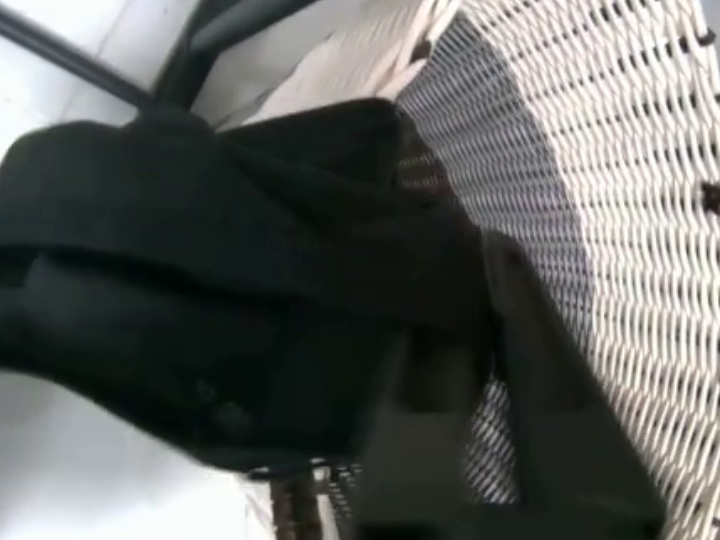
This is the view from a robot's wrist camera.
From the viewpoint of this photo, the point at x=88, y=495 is 0.609 m away.
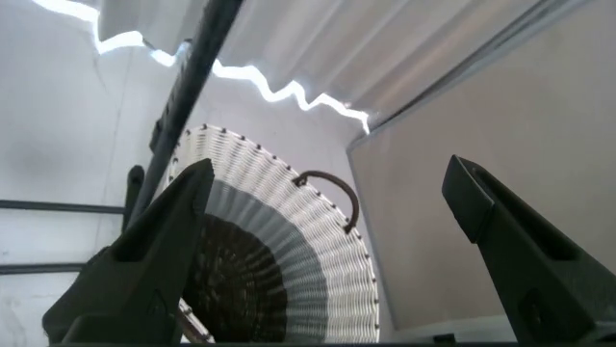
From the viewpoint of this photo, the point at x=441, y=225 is 1.086 m away.
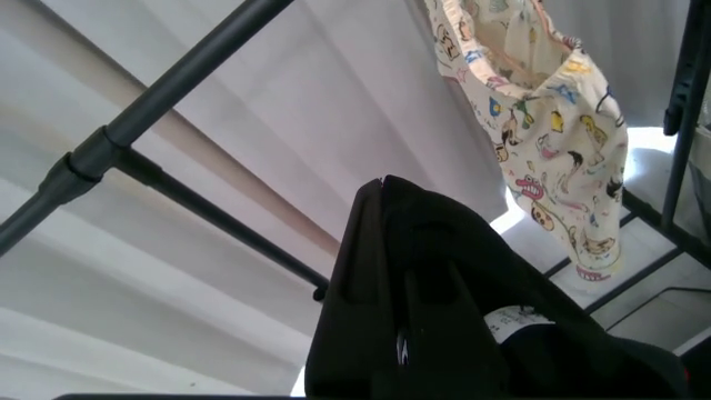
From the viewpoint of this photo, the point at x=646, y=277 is 0.980 m away.
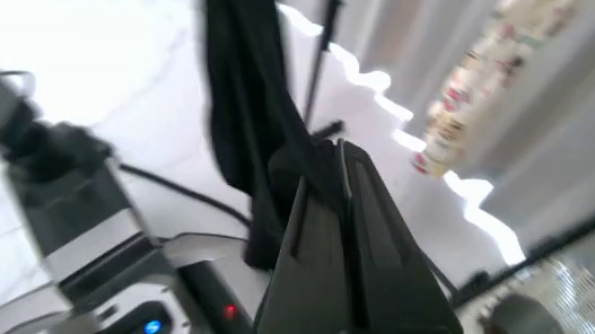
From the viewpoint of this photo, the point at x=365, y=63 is 1.605 m away.
